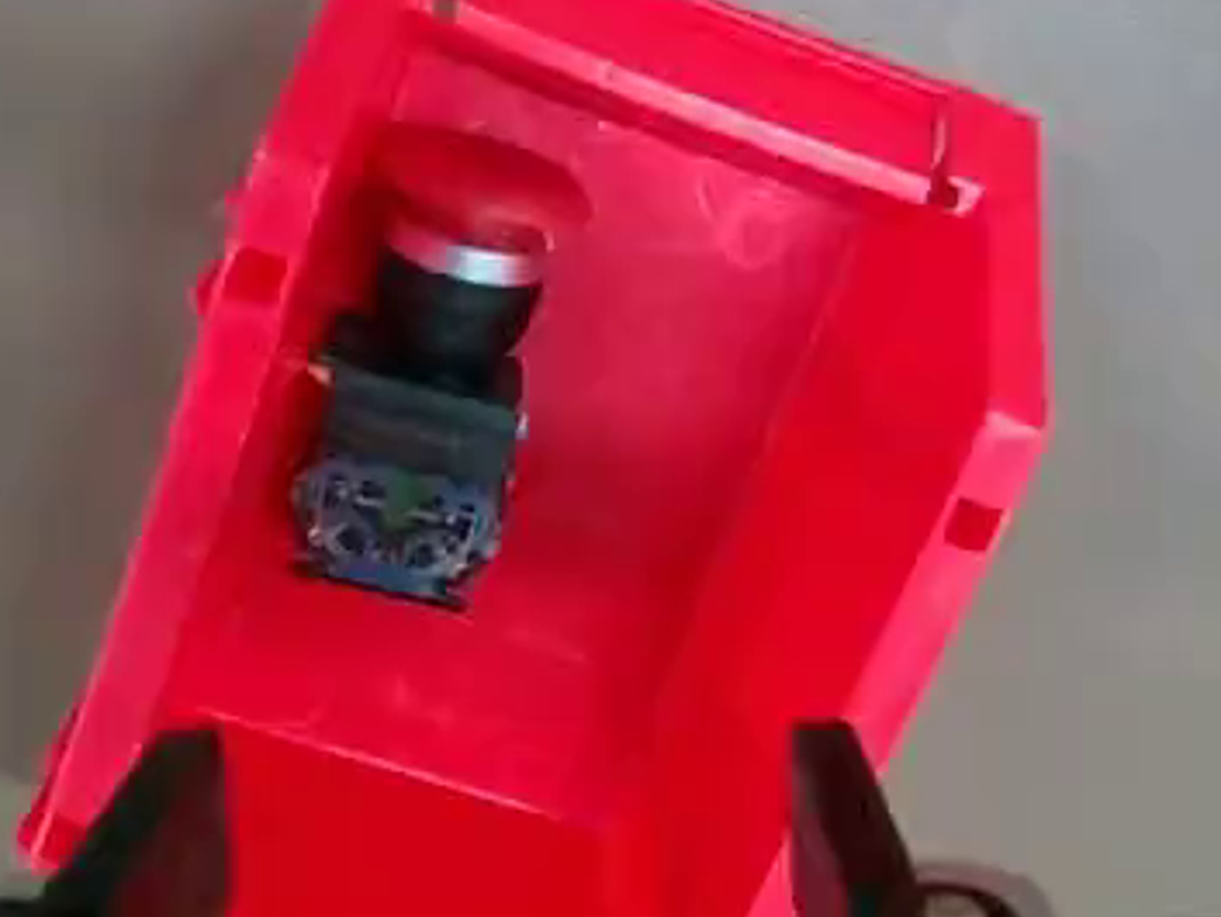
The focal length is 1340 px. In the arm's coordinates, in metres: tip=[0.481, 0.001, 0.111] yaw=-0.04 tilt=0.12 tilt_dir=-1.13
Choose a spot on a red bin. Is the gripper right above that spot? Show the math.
Red bin: pixel (620, 638)
Going straight down, the gripper lands at: (515, 529)
Error right in the picture ~ 0.019 m
Error up in the picture ~ -0.035 m
Picture right, in the arm's axes = (cos(yaw), sin(yaw)) = (cos(-0.04), sin(-0.04)) = (0.999, -0.040)
Picture up, in the arm's axes = (-sin(yaw), cos(yaw)) = (0.040, 0.999)
Move = error right * picture right + error up * picture up = 0.019 * (0.999, -0.040) + (-0.035) * (0.040, 0.999) = (0.018, -0.036) m
Goal = tip + move = (0.481, 0.001) + (0.018, -0.036) = (0.499, -0.035) m
Distance to move = sqrt(0.018**2 + (-0.036)**2) = 0.040 m
Lined up (within 0.02 m)? 0.040 >= 0.02, so no
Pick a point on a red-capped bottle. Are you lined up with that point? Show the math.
Red-capped bottle: pixel (430, 385)
Going straight down, the gripper lands at: (515, 529)
Error right in the picture ~ -0.013 m
Error up in the picture ~ 0.025 m
Picture right, in the arm's axes = (cos(yaw), sin(yaw)) = (cos(-0.04), sin(-0.04)) = (0.999, -0.040)
Picture up, in the arm's axes = (-sin(yaw), cos(yaw)) = (0.040, 0.999)
Move = error right * picture right + error up * picture up = -0.013 * (0.999, -0.040) + 0.025 * (0.040, 0.999) = (-0.012, 0.025) m
Goal = tip + move = (0.481, 0.001) + (-0.012, 0.025) = (0.469, 0.026) m
Distance to move = sqrt((-0.012)**2 + 0.025**2) = 0.028 m
Lined up (within 0.02 m)? 0.028 >= 0.02, so no
